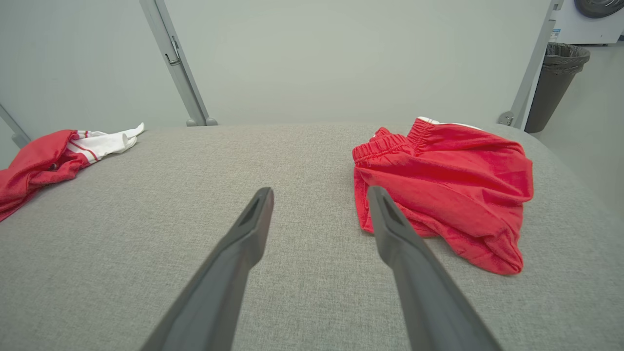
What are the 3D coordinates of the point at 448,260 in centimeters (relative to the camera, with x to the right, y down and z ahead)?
(11.1, 6.9, 19.2)

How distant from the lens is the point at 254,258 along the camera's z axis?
0.266 feet

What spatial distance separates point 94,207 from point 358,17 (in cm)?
61.9

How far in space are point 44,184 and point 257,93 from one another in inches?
20.70

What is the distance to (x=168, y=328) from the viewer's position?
5.3cm

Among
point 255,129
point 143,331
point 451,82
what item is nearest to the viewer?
point 143,331

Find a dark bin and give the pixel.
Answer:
(556,78)

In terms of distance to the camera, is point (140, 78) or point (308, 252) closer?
point (308, 252)

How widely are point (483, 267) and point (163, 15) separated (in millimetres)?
862

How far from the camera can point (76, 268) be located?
0.755 ft

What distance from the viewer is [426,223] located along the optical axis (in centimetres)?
20.2

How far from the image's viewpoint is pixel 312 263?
20.5 cm

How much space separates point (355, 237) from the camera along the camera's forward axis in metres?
0.218

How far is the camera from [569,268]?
0.175m

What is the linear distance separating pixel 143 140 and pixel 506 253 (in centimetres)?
55.2

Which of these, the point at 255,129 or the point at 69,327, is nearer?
the point at 69,327

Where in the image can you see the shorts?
[448,176]

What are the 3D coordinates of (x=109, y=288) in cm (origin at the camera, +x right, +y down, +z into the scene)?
(-18.2, 10.3, 21.2)

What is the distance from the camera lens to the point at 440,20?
0.532m
